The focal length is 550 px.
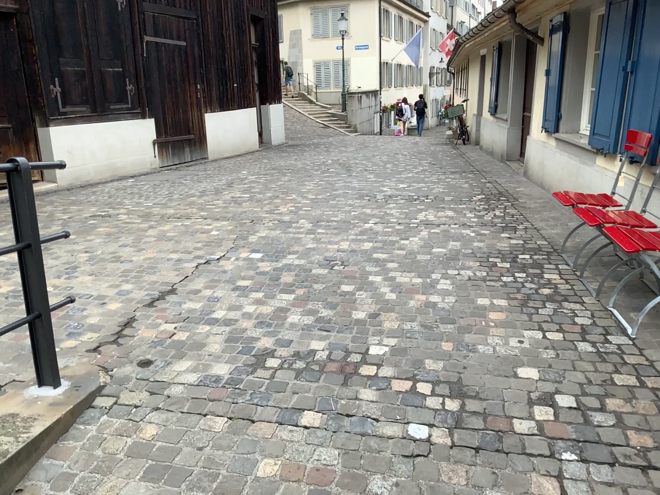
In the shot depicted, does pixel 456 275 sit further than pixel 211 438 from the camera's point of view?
Yes

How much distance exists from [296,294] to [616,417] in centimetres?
192

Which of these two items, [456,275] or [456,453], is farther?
[456,275]

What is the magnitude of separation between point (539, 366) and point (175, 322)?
6.33 feet

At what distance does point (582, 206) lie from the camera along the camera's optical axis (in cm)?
377

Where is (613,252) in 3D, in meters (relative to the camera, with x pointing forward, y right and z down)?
(4.04, 2.13, 0.04)

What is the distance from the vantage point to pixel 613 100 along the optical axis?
4.28 metres

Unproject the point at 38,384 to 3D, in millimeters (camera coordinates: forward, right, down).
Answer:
(2369, -1234, 589)

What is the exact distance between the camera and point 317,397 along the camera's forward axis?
2.34 m

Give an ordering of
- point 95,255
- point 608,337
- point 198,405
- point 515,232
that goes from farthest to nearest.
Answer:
point 515,232 → point 95,255 → point 608,337 → point 198,405

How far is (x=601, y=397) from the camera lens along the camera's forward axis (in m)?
2.28

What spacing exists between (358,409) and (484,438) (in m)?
0.50

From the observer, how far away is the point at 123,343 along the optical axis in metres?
2.88

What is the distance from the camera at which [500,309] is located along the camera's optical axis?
3145mm

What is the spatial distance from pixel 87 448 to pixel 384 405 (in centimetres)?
116

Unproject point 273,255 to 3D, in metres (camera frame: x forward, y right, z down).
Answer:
(4.29, -0.40, 0.06)

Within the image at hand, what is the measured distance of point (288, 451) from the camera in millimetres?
2020

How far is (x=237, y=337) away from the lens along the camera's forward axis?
2.91 meters

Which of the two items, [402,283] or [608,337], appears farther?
[402,283]

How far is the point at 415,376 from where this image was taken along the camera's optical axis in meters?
2.48

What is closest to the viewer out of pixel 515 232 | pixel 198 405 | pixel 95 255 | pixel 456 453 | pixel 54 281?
pixel 456 453

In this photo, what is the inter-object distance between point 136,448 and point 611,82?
4.31m

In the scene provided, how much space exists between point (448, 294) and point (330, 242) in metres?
1.43
